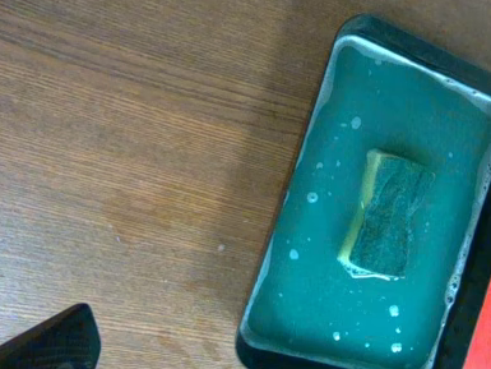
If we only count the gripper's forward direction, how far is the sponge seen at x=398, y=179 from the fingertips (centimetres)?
22.3 centimetres
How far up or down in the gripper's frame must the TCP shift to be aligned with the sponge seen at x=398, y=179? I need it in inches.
2.8 inches down
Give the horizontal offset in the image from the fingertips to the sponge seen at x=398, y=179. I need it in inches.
3.0 inches right
